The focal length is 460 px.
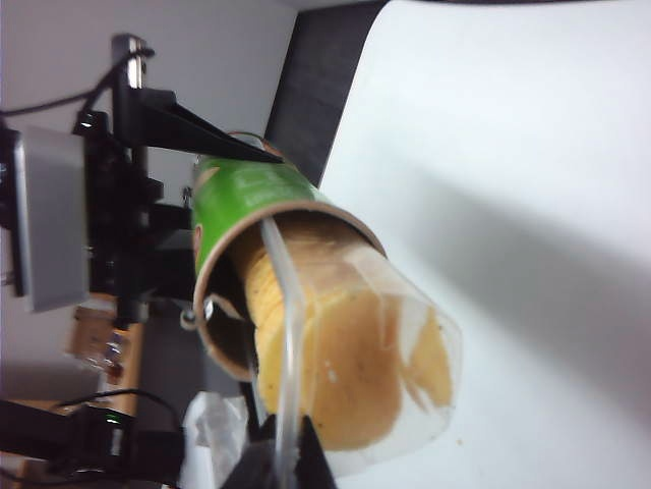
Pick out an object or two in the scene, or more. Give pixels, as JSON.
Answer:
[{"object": "container", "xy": [387, 336]}]

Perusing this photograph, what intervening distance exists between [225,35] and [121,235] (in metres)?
2.73

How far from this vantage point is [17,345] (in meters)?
2.31

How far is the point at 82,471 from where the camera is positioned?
520 mm

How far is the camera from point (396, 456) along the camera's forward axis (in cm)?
34.3

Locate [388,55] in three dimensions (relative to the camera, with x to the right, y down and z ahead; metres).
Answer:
(0.060, -0.200, 0.495)

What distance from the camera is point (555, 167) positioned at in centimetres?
26.7

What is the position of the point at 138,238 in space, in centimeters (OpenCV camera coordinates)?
(-11.4, -0.2, 27.5)

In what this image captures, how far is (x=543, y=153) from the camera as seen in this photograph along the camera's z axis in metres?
0.28

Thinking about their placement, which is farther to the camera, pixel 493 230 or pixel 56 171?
pixel 493 230

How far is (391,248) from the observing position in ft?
1.34

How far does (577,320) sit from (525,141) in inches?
4.65

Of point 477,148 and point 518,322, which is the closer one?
point 518,322

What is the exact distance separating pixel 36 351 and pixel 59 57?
1.48 meters

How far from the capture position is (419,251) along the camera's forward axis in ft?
1.22

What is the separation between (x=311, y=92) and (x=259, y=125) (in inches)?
21.24

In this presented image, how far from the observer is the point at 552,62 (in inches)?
11.25
